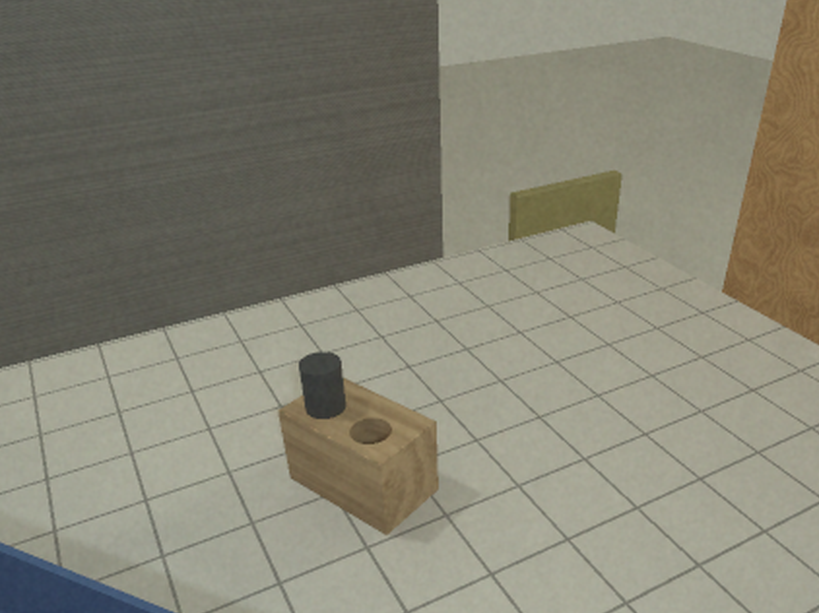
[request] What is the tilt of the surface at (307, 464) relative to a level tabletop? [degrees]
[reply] 90
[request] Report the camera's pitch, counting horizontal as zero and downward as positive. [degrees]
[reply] 29
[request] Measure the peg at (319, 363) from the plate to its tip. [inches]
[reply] 1
